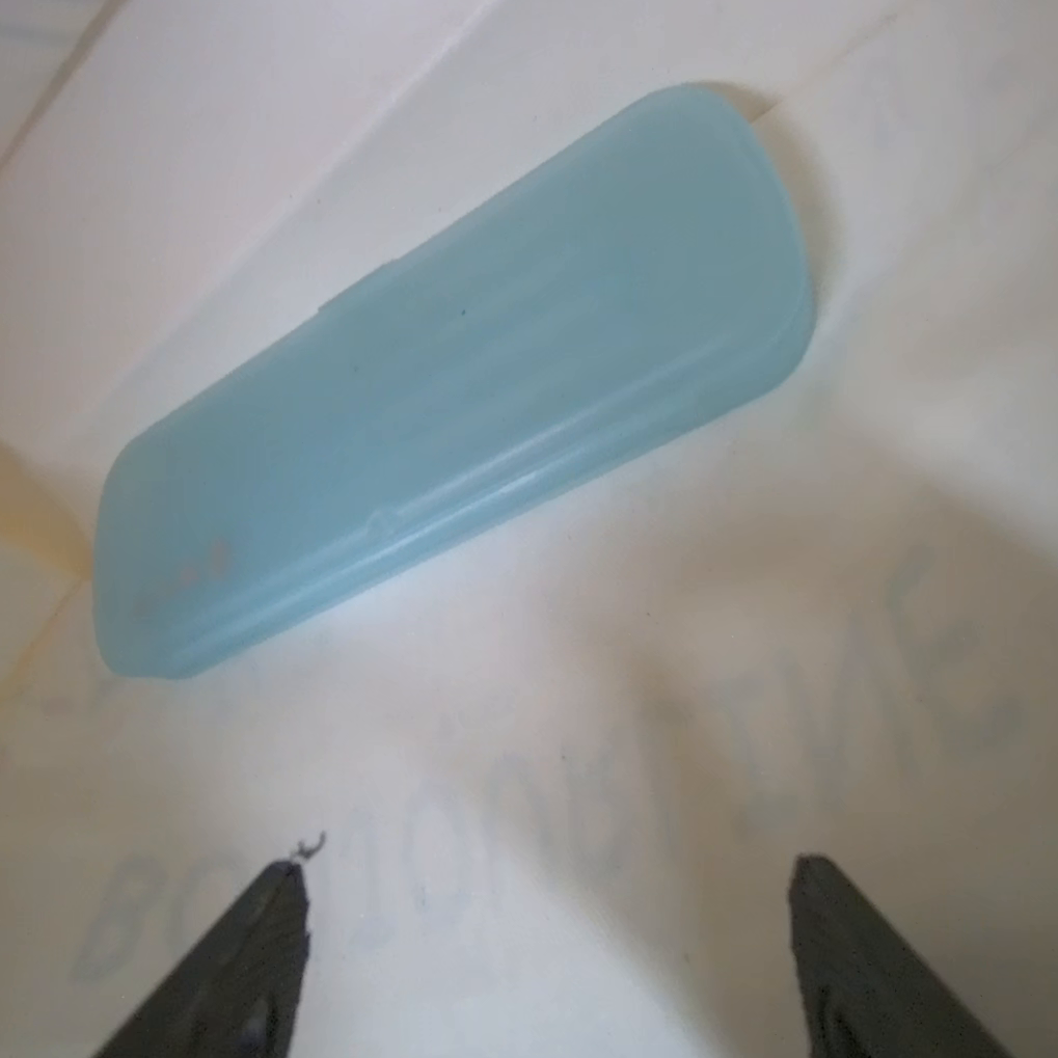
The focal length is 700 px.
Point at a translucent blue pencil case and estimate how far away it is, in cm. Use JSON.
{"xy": [602, 312], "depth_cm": 17.0}
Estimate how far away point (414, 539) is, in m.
0.185
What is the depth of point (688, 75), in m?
0.186
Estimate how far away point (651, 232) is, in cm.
16.9
